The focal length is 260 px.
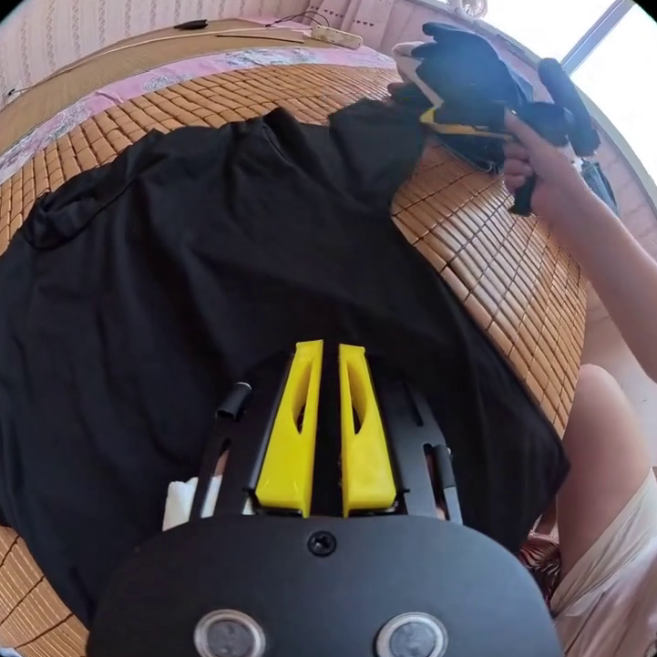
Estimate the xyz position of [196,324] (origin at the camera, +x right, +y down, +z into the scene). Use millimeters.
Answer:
(-97, -4, 174)

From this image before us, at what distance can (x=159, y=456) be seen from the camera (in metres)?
0.134

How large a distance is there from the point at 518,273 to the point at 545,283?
9.0 cm

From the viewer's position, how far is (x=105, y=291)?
0.162 metres

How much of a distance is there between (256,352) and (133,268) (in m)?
0.130

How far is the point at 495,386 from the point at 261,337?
0.735 ft

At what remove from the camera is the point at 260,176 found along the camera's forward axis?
23.6cm

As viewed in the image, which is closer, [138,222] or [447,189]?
[138,222]

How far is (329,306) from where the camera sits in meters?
0.202

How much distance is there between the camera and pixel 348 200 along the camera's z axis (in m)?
0.255

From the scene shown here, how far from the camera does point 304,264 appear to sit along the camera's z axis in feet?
0.697

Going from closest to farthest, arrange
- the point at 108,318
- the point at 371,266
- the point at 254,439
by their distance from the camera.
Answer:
the point at 254,439
the point at 108,318
the point at 371,266

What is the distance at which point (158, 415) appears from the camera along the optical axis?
0.475 ft

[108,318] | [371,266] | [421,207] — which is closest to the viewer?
[108,318]

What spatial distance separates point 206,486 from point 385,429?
5.7cm

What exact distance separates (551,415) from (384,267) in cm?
29.1

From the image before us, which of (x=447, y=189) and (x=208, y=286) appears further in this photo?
(x=447, y=189)

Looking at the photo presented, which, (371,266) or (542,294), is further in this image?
(542,294)

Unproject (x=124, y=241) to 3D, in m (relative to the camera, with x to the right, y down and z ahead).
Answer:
(-0.180, -0.079, 0.178)

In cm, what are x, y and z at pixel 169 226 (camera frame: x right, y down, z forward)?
(-14.1, -9.2, 19.3)

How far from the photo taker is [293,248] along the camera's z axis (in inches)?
8.53

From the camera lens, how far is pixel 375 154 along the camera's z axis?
302 millimetres

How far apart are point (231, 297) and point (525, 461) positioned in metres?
0.326
